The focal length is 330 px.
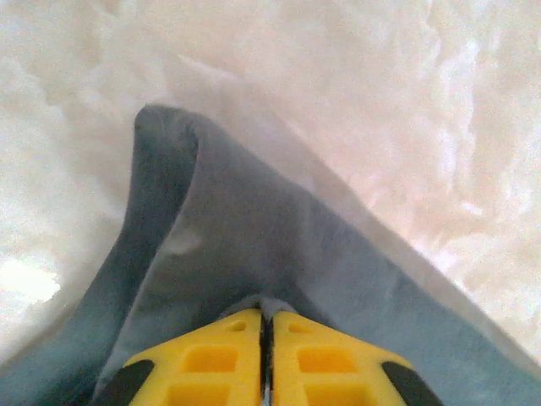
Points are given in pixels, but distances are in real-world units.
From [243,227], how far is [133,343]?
55 mm

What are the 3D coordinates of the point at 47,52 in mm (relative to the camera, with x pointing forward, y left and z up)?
(101, 67, 47)

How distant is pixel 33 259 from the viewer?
11.1cm

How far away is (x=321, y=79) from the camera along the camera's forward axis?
12.3cm

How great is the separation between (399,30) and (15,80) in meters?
0.134

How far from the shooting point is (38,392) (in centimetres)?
11.2

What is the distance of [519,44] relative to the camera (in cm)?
14.1

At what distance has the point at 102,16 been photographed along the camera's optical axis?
4.03 inches

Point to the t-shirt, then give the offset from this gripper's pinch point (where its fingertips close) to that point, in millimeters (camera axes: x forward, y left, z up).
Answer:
[254,220], offset (21, 5, 29)

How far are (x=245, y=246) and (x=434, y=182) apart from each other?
90 millimetres

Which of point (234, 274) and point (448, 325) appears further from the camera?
point (448, 325)

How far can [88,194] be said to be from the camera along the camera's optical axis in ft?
0.366

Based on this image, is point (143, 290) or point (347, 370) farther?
point (143, 290)

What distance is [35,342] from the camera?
117mm

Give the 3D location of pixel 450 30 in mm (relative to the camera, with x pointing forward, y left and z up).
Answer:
(132, -75, 70)

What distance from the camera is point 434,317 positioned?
5.96 inches

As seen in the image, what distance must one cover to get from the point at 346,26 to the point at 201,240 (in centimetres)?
9.3

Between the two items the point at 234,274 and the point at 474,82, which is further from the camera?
the point at 474,82
